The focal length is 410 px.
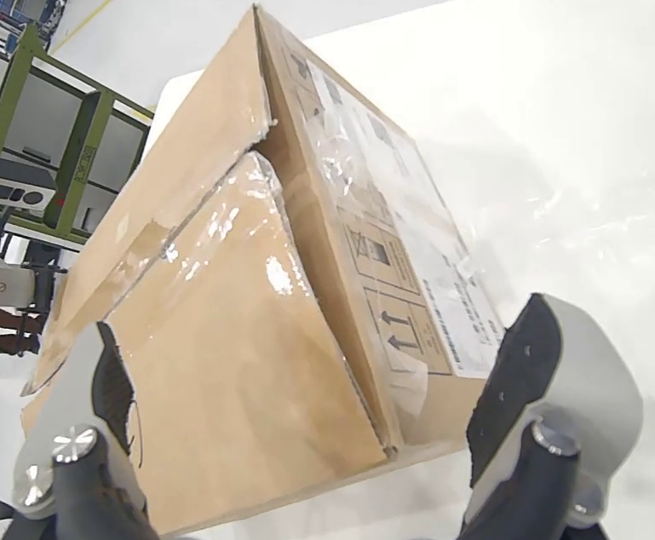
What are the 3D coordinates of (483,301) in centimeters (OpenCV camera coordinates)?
(9.6, 2.0, 25.4)

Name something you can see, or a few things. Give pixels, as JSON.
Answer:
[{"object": "printed label", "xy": [404, 244]}, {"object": "box", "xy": [265, 347]}]

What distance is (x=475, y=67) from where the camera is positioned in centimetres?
31.1

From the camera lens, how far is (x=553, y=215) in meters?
0.252

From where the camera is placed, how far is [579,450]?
0.219ft

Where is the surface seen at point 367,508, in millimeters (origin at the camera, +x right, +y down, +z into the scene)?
(28, 177, 288)

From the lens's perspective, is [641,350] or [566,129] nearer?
[641,350]

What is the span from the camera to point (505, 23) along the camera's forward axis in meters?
0.303

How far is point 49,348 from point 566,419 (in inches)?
16.81

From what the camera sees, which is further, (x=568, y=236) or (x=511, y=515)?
(x=568, y=236)

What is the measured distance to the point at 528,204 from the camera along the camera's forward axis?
10.35 inches

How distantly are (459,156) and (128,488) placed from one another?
29.5 cm

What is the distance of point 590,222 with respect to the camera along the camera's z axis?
0.775 ft

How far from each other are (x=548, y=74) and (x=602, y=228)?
0.370 feet

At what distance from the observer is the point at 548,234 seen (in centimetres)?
25.1

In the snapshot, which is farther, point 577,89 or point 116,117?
point 116,117

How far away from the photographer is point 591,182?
0.240 meters

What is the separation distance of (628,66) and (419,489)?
0.295 meters
